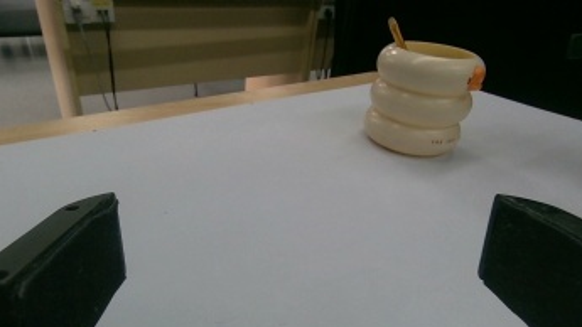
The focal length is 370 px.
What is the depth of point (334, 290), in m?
0.23
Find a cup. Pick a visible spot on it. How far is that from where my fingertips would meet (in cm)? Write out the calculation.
Where the fingertips would meet: pixel (296, 208), depth: about 11.2 cm
Cup: pixel (431, 73), depth: about 33.7 cm
Ahead = object depth - fingertip depth = 33.7 - 11.2 = 22.5 cm
Right of the fingertips: about 14.5 cm
Down from the fingertips: about -12.2 cm
Straight-line distance = sqrt(ahead^2 + right^2 + down^2) = sqrt(22.5^2 + 14.5^2 + (-12.2)^2) = 29.4 cm
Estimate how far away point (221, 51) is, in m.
1.73
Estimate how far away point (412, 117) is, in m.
0.36
